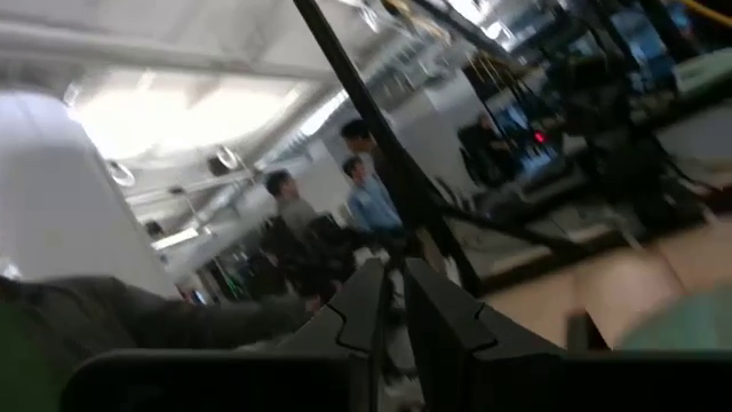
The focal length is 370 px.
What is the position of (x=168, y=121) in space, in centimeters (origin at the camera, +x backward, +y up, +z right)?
(-399.3, 93.9, -210.3)

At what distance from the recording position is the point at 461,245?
2.646 ft

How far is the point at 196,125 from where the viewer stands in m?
4.359

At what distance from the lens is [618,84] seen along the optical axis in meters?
0.532

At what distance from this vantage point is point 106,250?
8.392 feet

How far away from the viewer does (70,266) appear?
2331 millimetres

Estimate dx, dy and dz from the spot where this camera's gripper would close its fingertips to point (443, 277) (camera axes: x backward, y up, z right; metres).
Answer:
(0.018, 0.002, 0.009)

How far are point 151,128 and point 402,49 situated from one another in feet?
10.772

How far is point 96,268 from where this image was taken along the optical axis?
2443 millimetres

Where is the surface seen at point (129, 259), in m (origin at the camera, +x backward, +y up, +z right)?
(-2.632, -0.363, -1.667)

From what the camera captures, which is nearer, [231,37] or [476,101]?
[231,37]

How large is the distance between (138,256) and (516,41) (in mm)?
4912

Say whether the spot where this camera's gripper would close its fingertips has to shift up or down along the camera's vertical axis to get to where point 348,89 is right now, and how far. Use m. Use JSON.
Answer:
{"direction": "up", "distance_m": 0.282}

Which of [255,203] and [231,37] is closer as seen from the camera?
[231,37]

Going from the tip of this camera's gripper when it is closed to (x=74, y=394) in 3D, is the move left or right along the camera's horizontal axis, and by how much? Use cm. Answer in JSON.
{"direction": "left", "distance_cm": 3.9}

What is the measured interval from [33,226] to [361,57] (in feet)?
13.141

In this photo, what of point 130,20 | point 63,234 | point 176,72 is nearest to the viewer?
point 63,234

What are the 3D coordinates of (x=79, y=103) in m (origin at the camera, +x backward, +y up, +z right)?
(-3.103, 0.889, -2.398)

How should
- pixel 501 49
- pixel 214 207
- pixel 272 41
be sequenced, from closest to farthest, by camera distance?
pixel 272 41, pixel 501 49, pixel 214 207

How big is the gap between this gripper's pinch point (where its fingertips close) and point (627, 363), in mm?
75

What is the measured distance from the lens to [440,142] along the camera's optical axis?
5.422 metres

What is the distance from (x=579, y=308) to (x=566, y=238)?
22.1 cm

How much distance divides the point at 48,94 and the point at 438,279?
12.534 ft

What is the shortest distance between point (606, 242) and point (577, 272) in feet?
0.303

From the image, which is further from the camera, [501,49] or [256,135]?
[256,135]

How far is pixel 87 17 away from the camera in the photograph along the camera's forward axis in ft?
8.306

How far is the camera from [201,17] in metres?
3.064
